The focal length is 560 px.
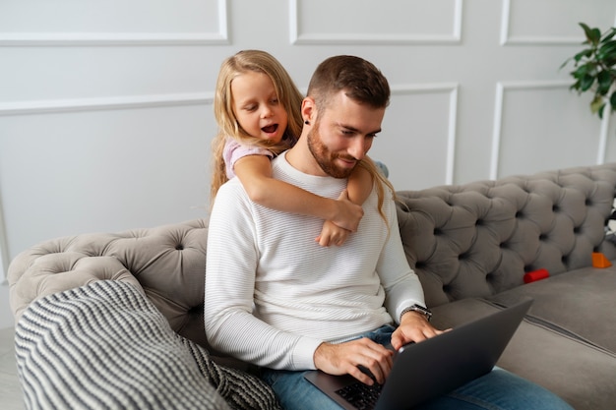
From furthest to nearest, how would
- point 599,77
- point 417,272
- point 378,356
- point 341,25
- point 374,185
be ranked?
point 599,77 → point 341,25 → point 417,272 → point 374,185 → point 378,356

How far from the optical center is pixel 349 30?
2791 mm

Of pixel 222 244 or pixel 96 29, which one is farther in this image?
pixel 96 29

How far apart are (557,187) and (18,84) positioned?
208 centimetres

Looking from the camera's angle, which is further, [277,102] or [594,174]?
[594,174]

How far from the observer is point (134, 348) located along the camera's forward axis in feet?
2.80

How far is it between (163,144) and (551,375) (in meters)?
1.78

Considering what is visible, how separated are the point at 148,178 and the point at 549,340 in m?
1.72

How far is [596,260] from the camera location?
82.0 inches

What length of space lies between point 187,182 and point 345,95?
1.54 m

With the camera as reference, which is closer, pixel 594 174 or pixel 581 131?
pixel 594 174

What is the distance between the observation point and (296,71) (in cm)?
268

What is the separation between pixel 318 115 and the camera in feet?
3.93

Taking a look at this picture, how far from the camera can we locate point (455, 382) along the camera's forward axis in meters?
1.09

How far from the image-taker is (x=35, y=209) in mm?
2283

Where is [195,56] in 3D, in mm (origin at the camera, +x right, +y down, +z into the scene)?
(-489, -645, 2432)

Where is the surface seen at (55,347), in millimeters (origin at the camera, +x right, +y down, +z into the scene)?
(-388, 219, 860)

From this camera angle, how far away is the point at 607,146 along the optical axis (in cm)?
390

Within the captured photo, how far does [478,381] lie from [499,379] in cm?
5

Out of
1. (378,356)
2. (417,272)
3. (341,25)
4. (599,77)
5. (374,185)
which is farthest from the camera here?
(599,77)

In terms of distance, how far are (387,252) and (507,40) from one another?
2383 millimetres

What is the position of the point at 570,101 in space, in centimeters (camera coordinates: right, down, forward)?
(171, -67, 365)

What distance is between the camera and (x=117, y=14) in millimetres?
2248
